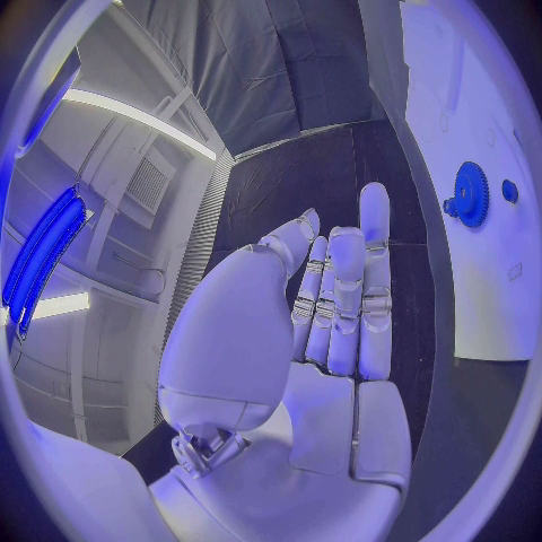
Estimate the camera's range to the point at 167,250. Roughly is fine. 148 cm
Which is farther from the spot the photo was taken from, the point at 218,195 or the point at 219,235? the point at 218,195
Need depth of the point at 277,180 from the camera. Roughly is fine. 105 cm
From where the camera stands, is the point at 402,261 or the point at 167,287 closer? the point at 402,261
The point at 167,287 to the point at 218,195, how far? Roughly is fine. 90 cm
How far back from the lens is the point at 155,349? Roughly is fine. 120 cm
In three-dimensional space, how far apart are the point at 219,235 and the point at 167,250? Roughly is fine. 83 cm
